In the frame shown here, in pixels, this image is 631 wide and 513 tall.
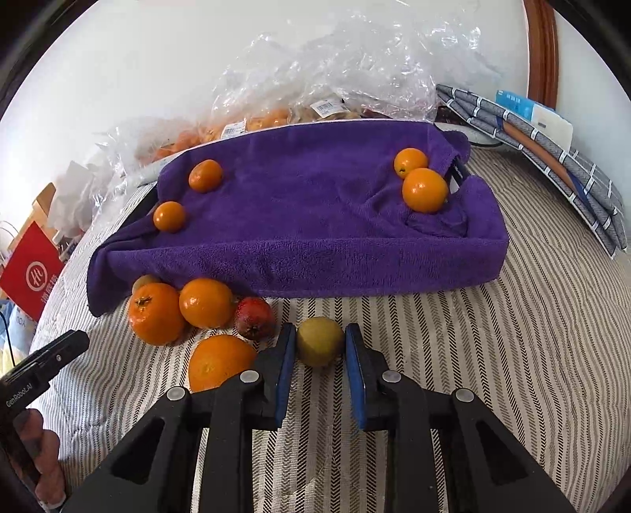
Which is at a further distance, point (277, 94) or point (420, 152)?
point (277, 94)

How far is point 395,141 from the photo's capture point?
0.234 meters

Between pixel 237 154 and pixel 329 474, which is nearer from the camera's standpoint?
pixel 329 474

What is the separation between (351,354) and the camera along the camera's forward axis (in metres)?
0.096

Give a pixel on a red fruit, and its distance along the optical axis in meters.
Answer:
[255,317], 0.122 meters

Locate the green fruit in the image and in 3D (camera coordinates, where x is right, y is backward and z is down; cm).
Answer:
(320, 341), at (0.0, -10.5, 3.2)

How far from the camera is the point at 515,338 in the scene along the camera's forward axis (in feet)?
0.343

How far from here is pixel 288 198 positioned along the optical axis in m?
0.203

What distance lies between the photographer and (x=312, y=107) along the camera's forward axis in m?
0.298

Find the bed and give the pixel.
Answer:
[532, 335]

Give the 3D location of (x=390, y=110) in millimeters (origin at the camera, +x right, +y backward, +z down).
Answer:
(89, -255, -202)

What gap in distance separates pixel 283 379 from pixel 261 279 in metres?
0.072

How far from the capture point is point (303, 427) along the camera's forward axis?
0.099m

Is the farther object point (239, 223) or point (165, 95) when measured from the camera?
point (165, 95)

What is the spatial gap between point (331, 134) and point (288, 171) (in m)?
0.072

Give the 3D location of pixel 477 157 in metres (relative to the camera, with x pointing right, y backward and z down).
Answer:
(0.201, -0.239, -0.142)

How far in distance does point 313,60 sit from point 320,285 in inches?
14.95

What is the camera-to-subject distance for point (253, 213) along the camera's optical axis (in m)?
0.199

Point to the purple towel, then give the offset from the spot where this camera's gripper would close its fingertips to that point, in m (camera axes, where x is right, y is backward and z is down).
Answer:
(315, 220), offset (-0.005, -0.051, -0.072)

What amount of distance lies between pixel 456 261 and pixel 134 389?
0.716 feet

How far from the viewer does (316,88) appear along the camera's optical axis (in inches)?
11.58
